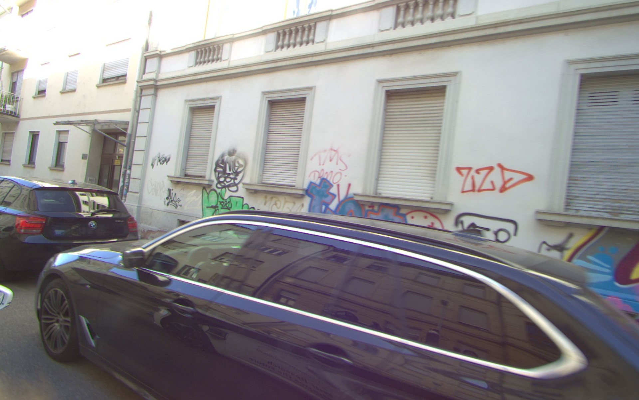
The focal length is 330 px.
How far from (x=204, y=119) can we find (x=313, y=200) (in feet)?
13.7

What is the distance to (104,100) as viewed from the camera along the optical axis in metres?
11.2

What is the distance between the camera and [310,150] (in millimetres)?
6620

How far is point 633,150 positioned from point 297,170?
521cm

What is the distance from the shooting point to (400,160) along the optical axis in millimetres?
5760

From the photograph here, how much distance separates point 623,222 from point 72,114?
52.1 ft

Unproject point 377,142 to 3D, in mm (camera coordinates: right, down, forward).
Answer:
(999, -1135, 5846)

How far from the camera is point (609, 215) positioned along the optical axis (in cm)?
426

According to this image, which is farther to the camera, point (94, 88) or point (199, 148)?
point (94, 88)

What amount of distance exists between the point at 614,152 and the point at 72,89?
52.6 ft

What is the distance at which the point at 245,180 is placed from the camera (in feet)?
24.6

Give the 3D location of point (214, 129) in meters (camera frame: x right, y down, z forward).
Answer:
(-2.62, -1.90, 8.12)

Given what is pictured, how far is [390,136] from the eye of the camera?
232 inches

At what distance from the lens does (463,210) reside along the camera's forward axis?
5079 millimetres

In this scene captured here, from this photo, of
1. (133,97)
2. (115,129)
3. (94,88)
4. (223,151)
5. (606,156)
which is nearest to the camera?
(606,156)

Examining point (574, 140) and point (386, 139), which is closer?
point (574, 140)

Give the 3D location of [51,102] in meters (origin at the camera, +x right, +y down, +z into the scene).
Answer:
(-11.10, -4.21, 13.51)

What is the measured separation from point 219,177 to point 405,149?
14.6ft

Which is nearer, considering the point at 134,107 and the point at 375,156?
the point at 375,156

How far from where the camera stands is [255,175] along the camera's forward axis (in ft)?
24.0

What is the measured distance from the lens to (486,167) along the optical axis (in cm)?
493

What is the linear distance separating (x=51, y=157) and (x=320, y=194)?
41.7ft

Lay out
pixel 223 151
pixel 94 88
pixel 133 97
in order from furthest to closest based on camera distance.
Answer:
pixel 94 88, pixel 133 97, pixel 223 151
